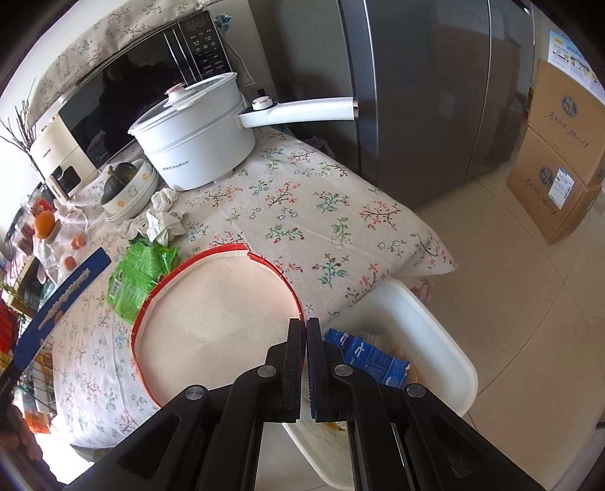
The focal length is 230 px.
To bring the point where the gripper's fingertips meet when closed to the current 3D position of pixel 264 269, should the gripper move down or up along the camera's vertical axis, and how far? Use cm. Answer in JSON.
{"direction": "up", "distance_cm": 3.4}

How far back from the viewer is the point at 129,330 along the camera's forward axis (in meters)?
0.275

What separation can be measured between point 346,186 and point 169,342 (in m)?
0.303

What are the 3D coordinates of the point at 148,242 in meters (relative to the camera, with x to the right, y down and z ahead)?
(-0.260, -0.039, 0.326)

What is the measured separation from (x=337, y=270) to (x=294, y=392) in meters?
0.197

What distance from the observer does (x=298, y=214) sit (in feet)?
1.045

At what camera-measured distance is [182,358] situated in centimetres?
11.9

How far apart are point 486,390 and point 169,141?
0.840 m

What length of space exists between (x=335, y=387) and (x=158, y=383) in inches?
4.31

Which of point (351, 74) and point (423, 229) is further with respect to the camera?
point (351, 74)

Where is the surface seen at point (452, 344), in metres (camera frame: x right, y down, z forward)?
(0.181, 0.097, 0.232)

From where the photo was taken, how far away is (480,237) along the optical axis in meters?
0.569

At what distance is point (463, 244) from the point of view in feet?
1.870

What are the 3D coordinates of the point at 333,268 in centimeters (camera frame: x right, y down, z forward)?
(3.3, 0.3, 26.3)

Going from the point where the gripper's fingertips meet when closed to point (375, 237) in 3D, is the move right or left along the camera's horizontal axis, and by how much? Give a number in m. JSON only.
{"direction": "right", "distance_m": 0.085}

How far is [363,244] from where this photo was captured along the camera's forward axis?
0.271m

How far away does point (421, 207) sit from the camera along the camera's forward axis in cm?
65.7

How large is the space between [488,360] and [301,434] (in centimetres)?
49.3

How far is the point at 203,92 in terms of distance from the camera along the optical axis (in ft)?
0.855

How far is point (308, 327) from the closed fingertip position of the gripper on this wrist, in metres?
0.018

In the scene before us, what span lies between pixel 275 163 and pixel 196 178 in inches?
5.94

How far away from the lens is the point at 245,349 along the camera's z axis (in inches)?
4.81

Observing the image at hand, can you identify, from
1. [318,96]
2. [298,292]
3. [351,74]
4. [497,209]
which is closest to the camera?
[298,292]

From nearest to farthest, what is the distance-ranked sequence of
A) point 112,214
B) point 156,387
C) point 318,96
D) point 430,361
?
point 156,387, point 430,361, point 112,214, point 318,96

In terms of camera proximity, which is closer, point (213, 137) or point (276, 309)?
point (276, 309)

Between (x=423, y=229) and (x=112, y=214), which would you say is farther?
(x=112, y=214)

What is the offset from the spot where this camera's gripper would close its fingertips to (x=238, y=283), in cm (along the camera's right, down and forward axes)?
(-4.3, -2.5, 1.5)
